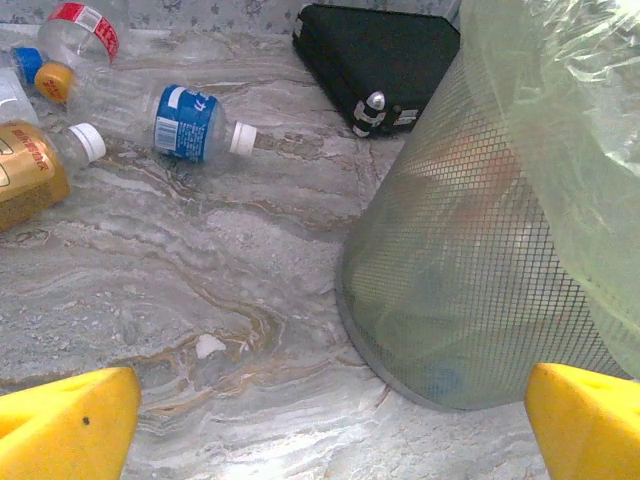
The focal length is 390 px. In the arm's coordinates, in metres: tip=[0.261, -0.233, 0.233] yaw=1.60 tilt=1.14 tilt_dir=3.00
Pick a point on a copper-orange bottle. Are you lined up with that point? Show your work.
Copper-orange bottle: at (25, 170)
Going straight down, the gripper lands: below the picture
Offset right in the picture ≈ -0.167 m
Offset up in the picture ≈ 0.171 m
Picture right, in the arm's axes = (cos(yaw), sin(yaw)) = (cos(1.60), sin(1.60)) = (-0.029, 1.000)
Picture up, in the arm's axes = (-sin(yaw), cos(yaw)) = (-1.000, -0.029)
Move = offset right · picture right + offset up · picture up = -0.167 · (-0.029, 1.000) + 0.171 · (-1.000, -0.029) = (-0.166, -0.172) m
Goal = tip + move = (0.261, -0.233) + (-0.166, -0.172) = (0.095, -0.405) m
Length of the move = √((-0.166)² + (-0.172)²) = 0.239 m
Lined up (within 0.02 m)? 0.239 ≥ 0.02, so no
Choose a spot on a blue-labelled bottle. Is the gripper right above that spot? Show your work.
Blue-labelled bottle: at (185, 122)
Going straight down, the gripper lands: below the picture
Offset right in the picture ≈ -0.080 m
Offset up in the picture ≈ 0.264 m
Picture right, in the arm's axes = (cos(yaw), sin(yaw)) = (cos(1.60), sin(1.60)) = (-0.029, 1.000)
Picture up, in the arm's axes = (-sin(yaw), cos(yaw)) = (-1.000, -0.029)
Move = offset right · picture right + offset up · picture up = -0.080 · (-0.029, 1.000) + 0.264 · (-1.000, -0.029) = (-0.262, -0.088) m
Goal = tip + move = (0.261, -0.233) + (-0.262, -0.088) = (-0.001, -0.321) m
Length of the move = √((-0.262)² + (-0.088)²) = 0.276 m
Lined up (within 0.02 m)? 0.276 ≥ 0.02, so no
